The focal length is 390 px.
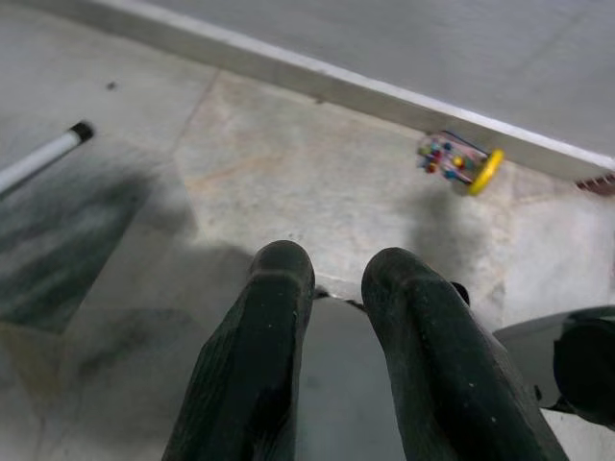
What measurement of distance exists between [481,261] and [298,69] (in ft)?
1.470

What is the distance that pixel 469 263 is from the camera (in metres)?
0.678

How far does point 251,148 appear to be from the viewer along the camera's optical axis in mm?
656

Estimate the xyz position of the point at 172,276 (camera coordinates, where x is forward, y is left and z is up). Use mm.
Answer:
(604, 217, -77)

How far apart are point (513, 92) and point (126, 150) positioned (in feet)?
1.909

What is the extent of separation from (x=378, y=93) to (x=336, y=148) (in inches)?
4.26

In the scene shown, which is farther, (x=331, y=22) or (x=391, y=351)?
(x=331, y=22)

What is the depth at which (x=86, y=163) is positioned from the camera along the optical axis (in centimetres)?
60.8

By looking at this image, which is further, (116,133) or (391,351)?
(116,133)

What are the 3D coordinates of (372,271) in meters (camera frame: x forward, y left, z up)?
(0.097, -0.015, -0.011)

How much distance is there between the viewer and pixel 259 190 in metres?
0.653

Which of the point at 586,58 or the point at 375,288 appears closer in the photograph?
the point at 375,288

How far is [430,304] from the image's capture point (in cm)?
6.8

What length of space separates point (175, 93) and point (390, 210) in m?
0.400

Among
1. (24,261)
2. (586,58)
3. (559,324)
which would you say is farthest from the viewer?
(24,261)

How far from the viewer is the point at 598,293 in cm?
69.3

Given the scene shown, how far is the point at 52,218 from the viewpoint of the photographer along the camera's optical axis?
0.595 metres

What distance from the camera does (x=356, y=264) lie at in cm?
65.1

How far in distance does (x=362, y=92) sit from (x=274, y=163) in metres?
0.185

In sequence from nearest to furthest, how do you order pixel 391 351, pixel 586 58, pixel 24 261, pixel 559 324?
pixel 391 351
pixel 559 324
pixel 586 58
pixel 24 261

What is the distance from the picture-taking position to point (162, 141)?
0.623 m

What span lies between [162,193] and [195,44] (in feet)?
0.789

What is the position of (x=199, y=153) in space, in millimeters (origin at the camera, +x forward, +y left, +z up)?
(625, 181, 117)
